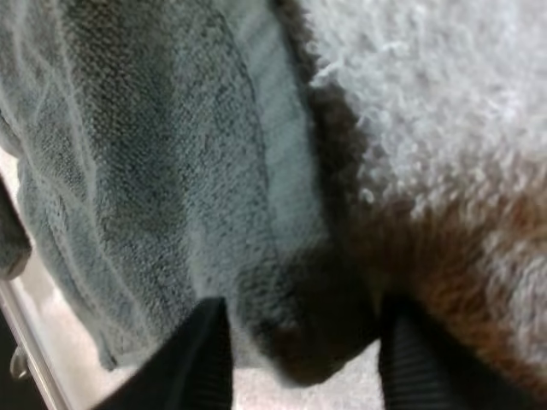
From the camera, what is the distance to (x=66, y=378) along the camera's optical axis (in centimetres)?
54.6

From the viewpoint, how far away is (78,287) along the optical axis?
0.26m

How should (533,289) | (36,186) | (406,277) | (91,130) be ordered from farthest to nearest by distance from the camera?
1. (36,186)
2. (91,130)
3. (406,277)
4. (533,289)

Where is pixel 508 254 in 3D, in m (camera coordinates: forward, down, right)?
(0.101, 0.008, 0.044)

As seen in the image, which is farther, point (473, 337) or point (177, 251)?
point (177, 251)

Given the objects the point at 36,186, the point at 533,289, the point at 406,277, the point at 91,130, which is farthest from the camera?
the point at 36,186

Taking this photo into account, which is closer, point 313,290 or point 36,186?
point 313,290

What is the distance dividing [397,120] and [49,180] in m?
0.18

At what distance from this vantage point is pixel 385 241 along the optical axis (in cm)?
12.3

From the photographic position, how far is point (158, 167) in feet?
0.49

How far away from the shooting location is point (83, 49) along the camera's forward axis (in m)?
0.14

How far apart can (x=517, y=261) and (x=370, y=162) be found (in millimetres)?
37

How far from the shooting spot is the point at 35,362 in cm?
60.9

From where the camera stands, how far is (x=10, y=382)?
2.118 ft

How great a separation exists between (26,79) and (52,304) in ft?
0.94

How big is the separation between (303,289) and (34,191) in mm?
209

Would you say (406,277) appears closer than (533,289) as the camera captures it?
No

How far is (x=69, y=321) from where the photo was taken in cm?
43.2

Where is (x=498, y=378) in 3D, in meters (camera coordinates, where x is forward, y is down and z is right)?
(0.068, 0.021, 0.028)

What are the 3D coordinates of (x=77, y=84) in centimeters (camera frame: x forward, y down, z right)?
(14.5, -3.5, -5.6)

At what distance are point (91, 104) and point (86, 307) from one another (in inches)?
5.64

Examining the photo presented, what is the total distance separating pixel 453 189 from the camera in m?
0.11

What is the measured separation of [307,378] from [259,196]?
0.144 ft
